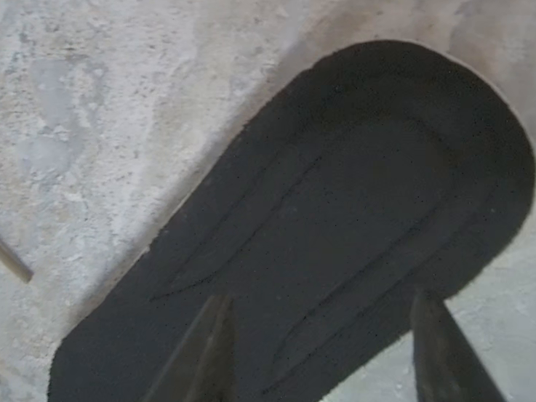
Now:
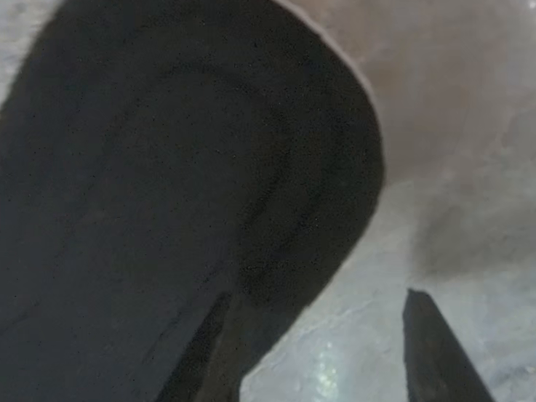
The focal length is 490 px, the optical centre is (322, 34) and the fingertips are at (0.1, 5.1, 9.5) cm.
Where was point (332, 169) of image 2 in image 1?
[488, 200]
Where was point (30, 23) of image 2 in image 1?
[264, 62]
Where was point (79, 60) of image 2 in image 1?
[316, 98]
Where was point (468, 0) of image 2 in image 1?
out of view
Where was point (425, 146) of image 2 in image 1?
out of view
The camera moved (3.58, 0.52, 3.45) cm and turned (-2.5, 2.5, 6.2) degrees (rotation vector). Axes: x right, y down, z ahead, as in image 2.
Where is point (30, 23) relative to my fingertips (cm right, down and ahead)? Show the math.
In image 1: (264, 62)
Lens distortion: small
Corrected for the turn = (264, 62) rotated by (2.5, -2.5, -6.2) degrees = (245, 48)
Disparity in x = 245 − 30 = 215 px
Pixels from centre = 245 − 322 = -77 px
Depth = (focal length × move right − pixels from centre × move ahead) / disparity = (490 × 3.58 − (-77) × 3.45) / 215 = (1754.2 − (-265.65)) / 215 = 2019.85 / 215 = 9.4 cm
Right of the camera = (x − centre x) × depth / focal length = (30 − 322) × 9.4 / 490 = -5.6 cm
Down from the camera = (y − centre y) × depth / focal length = (23 − 34) × 9.4 / 490 = -0.2 cm
From the fingertips = (right, down, depth) − fingertips = (-5.6, -0.2, 9.4) − (0.1, 5.1, 9.5) = (-5.7, -5.3, -0.1) cm
Between the fingers? no
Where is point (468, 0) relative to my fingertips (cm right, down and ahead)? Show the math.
In image 1: out of view, so can't triangulate
Estimated depth ≈ 8.0 cm
Right of the camera = (x − centre x) × depth / focal length = (468 − 322) × 8.0 / 490 = 2.4 cm
Down from the camera = (y − centre y) × depth / focal length = (0 − 34) × 8.0 / 490 = -0.6 cm
From the fingertips = (right, down, depth) − fingertips = (2.4, -0.6, 8.0) − (0.1, 5.1, 9.5) = (2.3, -5.7, -1.5) cm
Between the fingers? no
